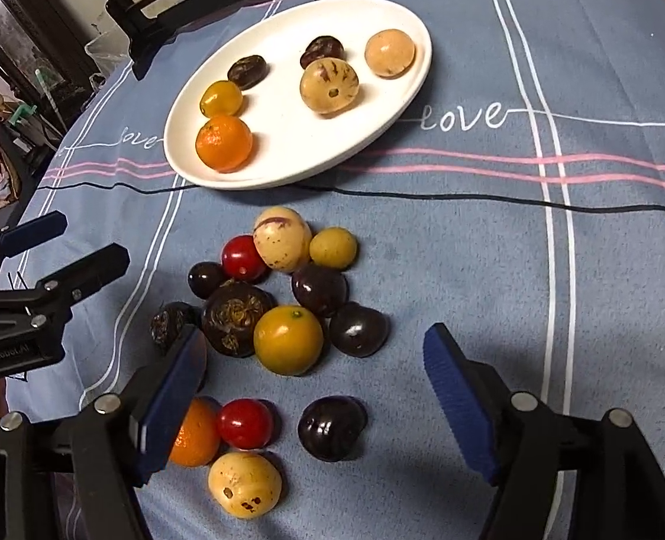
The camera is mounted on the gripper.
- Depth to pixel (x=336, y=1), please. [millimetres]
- It's roughly 307mm from the lens.
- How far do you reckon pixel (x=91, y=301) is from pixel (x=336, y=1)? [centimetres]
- About 40.0cm, straight-line.
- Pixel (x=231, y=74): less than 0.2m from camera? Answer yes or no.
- No
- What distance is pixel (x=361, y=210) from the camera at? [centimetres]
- Its depth is about 23.6cm.
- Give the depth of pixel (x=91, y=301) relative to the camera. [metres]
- Close to 0.298m.
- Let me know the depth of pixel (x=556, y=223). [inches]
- I'd say 7.1in.
